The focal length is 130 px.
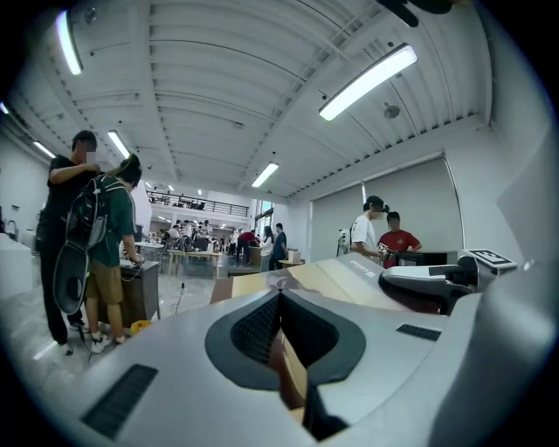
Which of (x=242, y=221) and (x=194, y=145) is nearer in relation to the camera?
(x=194, y=145)

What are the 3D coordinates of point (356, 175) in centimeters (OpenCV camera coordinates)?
(169.8, -104.2, 249.2)

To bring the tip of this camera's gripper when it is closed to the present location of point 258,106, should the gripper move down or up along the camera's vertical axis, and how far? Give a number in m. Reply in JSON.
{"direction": "up", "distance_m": 1.649}

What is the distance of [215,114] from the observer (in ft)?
4.938

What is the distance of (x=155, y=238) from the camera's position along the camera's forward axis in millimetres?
2858

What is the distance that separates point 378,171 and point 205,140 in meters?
3.320

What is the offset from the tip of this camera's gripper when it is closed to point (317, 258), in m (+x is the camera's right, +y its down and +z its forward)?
(1.115, 0.925, 3.459)

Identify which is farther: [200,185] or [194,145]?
[200,185]

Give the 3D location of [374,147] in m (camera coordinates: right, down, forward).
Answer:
(1.763, -1.414, 1.887)

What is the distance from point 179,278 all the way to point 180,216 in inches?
104.16

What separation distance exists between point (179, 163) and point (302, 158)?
9.688 ft

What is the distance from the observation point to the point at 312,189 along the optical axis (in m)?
3.716

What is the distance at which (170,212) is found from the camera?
420.3 centimetres

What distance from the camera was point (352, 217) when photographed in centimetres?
278.5

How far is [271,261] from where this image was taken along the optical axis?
318.2 centimetres

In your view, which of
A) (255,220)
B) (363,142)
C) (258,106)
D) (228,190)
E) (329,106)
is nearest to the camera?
(329,106)

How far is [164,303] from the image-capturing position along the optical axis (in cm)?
147.6

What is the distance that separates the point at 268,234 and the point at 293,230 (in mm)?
1445

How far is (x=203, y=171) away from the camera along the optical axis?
310.3 centimetres

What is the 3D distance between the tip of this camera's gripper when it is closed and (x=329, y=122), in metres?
2.285

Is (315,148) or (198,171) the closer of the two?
(315,148)

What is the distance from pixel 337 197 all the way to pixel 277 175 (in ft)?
5.437

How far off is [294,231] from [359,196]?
228.1cm

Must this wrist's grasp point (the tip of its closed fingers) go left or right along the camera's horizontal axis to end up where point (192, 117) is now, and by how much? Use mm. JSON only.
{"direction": "left", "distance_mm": 1310}

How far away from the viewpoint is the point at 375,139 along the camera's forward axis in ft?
5.604

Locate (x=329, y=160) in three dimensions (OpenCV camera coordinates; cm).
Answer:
(109.2, -134.9, 250.4)

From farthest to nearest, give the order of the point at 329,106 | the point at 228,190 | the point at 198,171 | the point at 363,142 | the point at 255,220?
1. the point at 255,220
2. the point at 228,190
3. the point at 198,171
4. the point at 363,142
5. the point at 329,106
